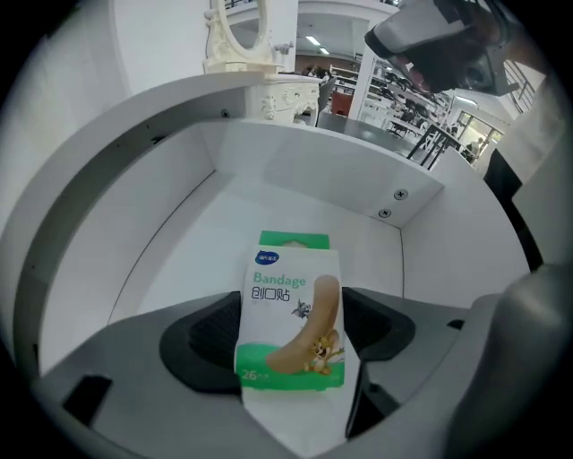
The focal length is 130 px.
How much farther from the viewer is the point at (333, 238) than the point at (265, 316)? A rough figure will do. Tell me briefly.
Answer: Roughly 0.07 meters.
For this image, determine the depth of the point at (167, 197). A rough figure will do. Tell me briefly.
Answer: 0.13 meters, roughly.
What depth does the camera see the small green-and-white bandage box near (292, 313) at? A rough figure will do. Tell me briefly.
Answer: 0.08 meters or so.
